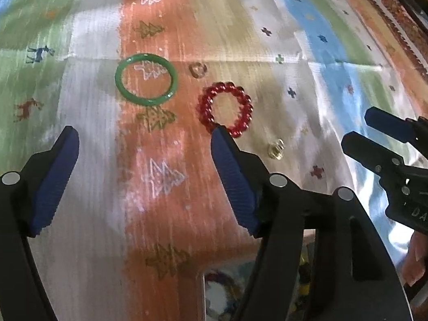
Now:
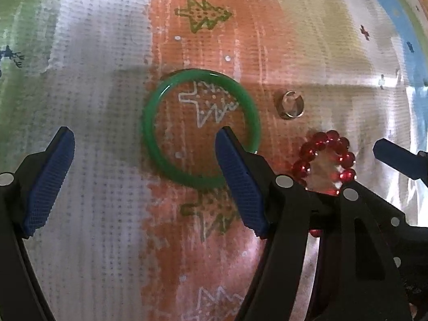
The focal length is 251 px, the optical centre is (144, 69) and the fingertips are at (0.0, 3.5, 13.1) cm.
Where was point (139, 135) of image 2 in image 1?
[114, 83]
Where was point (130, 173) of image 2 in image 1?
[110, 98]
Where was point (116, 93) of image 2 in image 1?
[103, 66]
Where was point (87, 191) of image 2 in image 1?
[88, 107]
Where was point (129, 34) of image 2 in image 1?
[109, 40]
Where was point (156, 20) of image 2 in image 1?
[122, 33]
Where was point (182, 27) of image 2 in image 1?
[136, 36]
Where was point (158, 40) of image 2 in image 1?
[123, 42]
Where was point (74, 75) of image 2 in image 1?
[81, 59]
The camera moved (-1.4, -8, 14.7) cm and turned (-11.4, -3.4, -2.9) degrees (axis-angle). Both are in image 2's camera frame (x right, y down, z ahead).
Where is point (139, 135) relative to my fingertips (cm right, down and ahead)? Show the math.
Match in image 1: (114, 83)
Lens distortion: small
With the camera's turn undone = (114, 83) rotated by (11.4, 3.4, 2.9) degrees = (129, 32)
Shift in y = 32 − 135 = -103 px
Pixels from centre = 32 − 69 = -37 px
Depth = (focal length × move down − pixels from centre × move ahead) / shift = (251 × (-8) − (-37) × 14.7) / (-103) = (-2008 − (-543.9)) / (-103) = -1464.1 / (-103) = 14.2 cm
Right of the camera = (x − centre x) × depth / focal length = (139 − 144) × 14.2 / 251 = -0.3 cm
Down from the camera = (y − centre y) × depth / focal length = (135 − 69) × 14.2 / 251 = 3.7 cm
Offset = (right, down, depth) − fingertips = (-0.3, 3.7, 14.2) − (0.0, 3.5, 13.1) = (-0.3, 0.2, 1.1) cm
Is that point where the fingertips would close? maybe
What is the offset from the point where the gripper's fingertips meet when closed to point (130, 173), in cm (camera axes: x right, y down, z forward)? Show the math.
Match in image 1: (110, 98)
Lens distortion: small
With the camera's turn undone = (110, 98) rotated by (11.4, 3.4, 2.9) degrees = (125, 46)
Shift in y = 46 − 173 = -127 px
Pixels from centre = 46 − 69 = -23 px
Depth = (focal length × move down − pixels from centre × move ahead) / shift = (251 × (-8) − (-23) × 14.7) / (-127) = (-2008 − (-338.1)) / (-127) = -1669.9 / (-127) = 13.1 cm
Right of the camera ≈ -0.8 cm
Down from the camera ≈ 5.8 cm
Offset = (right, down, depth) − fingertips = (-0.8, 5.8, 13.1) − (0.0, 3.5, 13.1) = (-0.8, 2.3, 0.0) cm
Is that point where the fingertips would close? no
